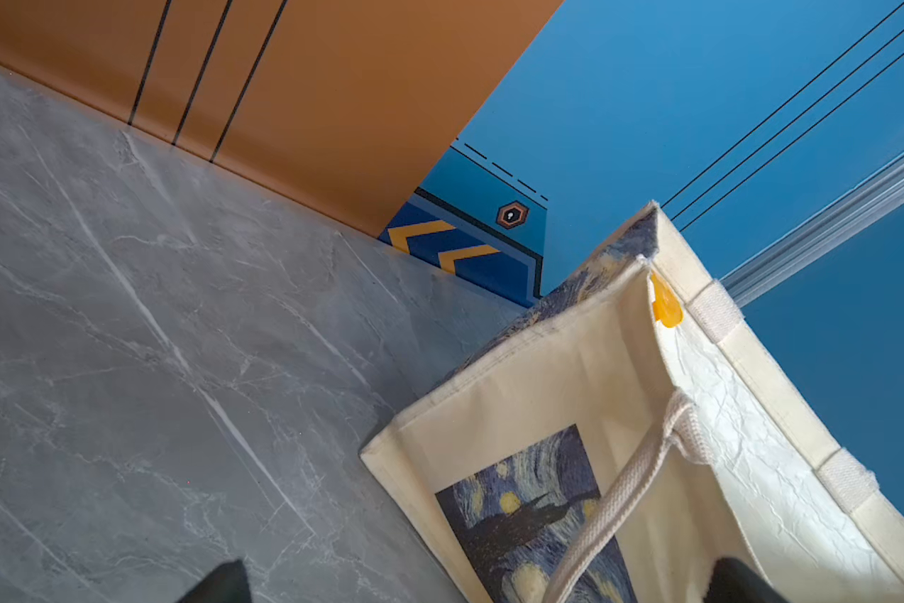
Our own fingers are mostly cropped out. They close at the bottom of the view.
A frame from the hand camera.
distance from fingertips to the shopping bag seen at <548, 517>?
About 23.1 cm from the shopping bag seen at <548, 517>.
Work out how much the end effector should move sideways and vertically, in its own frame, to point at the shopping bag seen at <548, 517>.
To center the shopping bag seen at <548, 517> on the tool axis, the gripper moves 4.2 cm right and 16.2 cm down.
